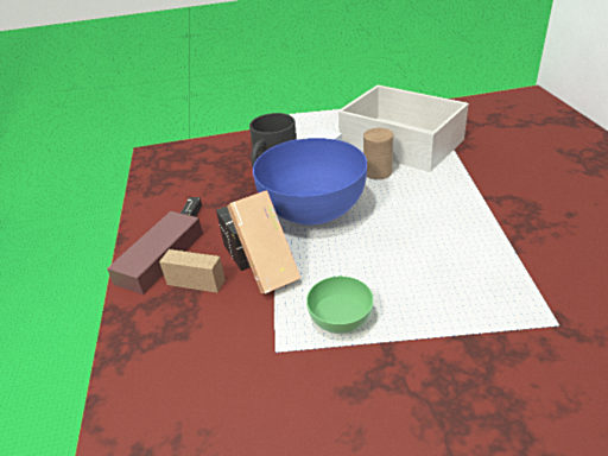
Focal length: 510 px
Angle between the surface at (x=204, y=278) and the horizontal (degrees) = 90
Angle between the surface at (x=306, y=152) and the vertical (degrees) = 9
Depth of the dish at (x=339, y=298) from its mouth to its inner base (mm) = 21
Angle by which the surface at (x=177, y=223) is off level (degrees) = 0
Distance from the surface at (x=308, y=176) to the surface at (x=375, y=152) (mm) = 104
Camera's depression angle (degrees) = 37
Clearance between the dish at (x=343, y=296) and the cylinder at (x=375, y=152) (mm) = 244
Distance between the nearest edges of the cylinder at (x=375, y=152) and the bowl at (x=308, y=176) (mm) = 39
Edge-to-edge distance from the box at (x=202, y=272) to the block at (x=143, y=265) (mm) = 12
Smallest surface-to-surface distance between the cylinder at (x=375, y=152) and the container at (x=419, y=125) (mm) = 18
